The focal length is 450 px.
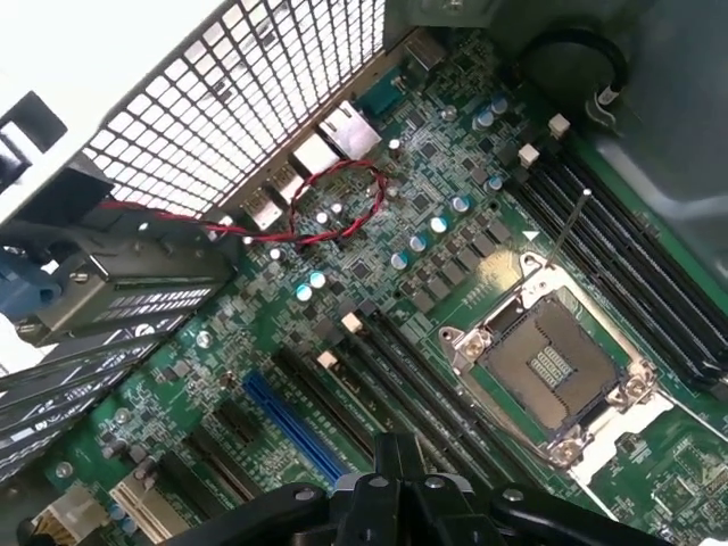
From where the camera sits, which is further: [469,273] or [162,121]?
[469,273]

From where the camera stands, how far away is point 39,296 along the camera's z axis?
111mm

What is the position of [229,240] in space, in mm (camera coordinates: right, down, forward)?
(-68, -19, 226)

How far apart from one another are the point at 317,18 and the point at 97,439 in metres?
0.228

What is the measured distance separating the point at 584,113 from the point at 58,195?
0.721 feet

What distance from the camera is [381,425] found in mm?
230

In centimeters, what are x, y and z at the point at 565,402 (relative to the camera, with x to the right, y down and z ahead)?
(10.3, 6.3, 22.6)

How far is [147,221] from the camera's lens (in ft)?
0.520

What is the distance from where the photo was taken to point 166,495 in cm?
23.3

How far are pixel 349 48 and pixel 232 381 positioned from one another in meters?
0.166

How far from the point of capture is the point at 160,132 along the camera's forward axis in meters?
0.123

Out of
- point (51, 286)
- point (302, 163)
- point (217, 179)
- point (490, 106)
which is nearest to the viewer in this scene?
point (51, 286)

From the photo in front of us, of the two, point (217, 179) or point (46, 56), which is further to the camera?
point (217, 179)

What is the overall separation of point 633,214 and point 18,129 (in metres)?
0.243

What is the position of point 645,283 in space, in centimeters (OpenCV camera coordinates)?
(14.4, 0.3, 22.6)

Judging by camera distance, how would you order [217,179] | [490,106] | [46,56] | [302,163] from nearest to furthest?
[46,56], [217,179], [302,163], [490,106]

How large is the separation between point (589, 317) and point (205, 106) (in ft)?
0.663

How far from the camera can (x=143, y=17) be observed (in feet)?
0.255

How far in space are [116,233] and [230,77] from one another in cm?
6.3

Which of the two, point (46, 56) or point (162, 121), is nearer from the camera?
point (46, 56)

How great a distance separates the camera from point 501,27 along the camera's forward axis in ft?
0.704

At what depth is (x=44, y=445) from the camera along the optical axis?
0.719 ft

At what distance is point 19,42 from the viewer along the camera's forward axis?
78mm
